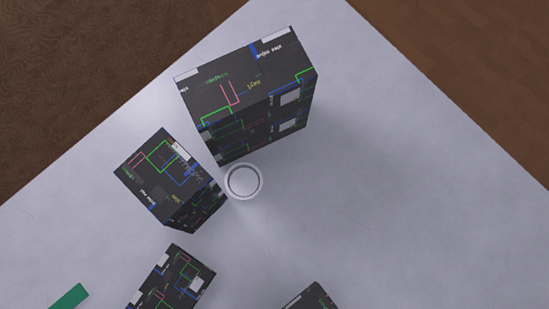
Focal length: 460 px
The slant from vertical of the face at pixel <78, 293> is 90 degrees.
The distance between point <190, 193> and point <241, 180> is 0.176m.
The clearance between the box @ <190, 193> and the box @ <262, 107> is 0.021m.
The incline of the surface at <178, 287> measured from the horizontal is 0 degrees.
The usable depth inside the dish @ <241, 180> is 0.008m.
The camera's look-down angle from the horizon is 77 degrees.
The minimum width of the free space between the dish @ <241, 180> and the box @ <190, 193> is 0.005m.
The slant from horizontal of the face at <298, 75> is 0 degrees.
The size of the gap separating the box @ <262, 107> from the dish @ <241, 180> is 0.007m.
